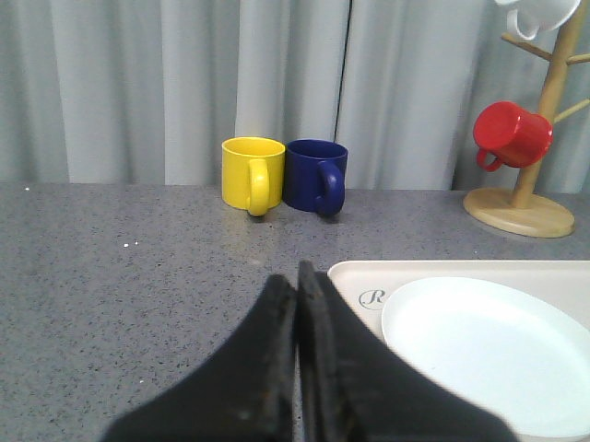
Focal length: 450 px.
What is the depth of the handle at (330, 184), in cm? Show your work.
True size ≈ 7.1 cm
Endpoints: (328, 216), (332, 163)
Apparent size = √((332 - 328)² + (216 - 163)²) = 53 px
Depth = focal length × true size / apparent size = 450 × 7.1 / 53 = 60.3 cm
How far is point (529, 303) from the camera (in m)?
0.430
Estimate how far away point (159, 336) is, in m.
0.385
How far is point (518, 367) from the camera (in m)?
0.375
